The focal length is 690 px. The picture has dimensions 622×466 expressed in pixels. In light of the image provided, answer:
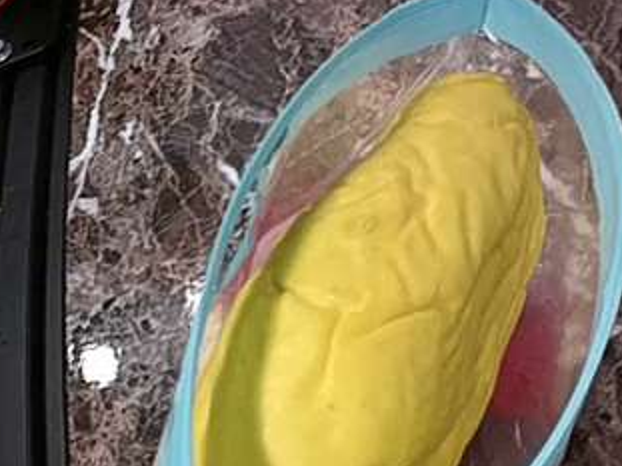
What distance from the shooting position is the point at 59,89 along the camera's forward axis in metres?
0.347

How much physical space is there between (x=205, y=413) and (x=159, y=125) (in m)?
0.244

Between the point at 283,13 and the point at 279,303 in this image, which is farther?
the point at 283,13

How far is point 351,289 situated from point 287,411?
0.063ft

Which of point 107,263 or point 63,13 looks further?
point 63,13

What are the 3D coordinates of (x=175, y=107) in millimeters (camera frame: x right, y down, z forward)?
(-64, -60, 317)

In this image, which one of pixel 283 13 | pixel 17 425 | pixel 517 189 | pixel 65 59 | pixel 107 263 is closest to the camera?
pixel 517 189

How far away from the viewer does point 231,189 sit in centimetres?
28.7

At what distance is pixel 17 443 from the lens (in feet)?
0.833

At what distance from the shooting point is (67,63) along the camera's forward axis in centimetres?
35.6

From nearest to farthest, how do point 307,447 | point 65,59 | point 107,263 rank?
point 307,447 → point 107,263 → point 65,59

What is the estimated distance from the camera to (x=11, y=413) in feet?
0.856

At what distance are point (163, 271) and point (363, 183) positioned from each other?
0.594ft

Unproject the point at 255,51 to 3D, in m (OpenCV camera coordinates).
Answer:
(-0.027, -0.088, 0.322)

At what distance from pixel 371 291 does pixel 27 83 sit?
32.3cm

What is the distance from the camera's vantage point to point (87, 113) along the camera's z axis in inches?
13.03

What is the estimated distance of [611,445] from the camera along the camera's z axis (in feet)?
0.672

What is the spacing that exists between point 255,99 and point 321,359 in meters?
0.233

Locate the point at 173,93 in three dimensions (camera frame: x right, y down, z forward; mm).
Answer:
(-66, -68, 322)

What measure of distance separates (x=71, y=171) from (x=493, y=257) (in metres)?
0.252

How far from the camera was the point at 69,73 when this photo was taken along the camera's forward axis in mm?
352

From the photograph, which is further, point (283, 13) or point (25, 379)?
point (283, 13)

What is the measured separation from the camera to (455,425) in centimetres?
9.9
